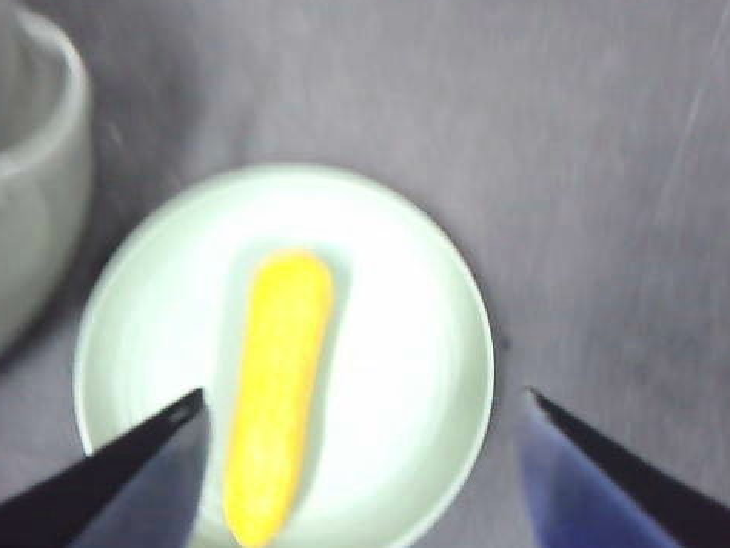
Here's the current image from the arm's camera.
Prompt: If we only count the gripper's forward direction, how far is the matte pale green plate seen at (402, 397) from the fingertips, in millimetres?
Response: 188 millimetres

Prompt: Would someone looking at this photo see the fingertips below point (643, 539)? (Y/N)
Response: N

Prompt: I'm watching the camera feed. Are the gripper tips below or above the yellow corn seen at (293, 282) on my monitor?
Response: below

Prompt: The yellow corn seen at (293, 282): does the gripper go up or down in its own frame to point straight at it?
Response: down

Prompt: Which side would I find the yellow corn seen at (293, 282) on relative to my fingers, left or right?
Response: left

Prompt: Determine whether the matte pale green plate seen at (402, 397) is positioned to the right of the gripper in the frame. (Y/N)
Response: Y

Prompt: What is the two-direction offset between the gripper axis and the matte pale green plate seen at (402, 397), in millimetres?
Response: right by 19 millimetres, then down by 114 millimetres

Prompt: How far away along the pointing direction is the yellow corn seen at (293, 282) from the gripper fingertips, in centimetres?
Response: 19.2 centimetres

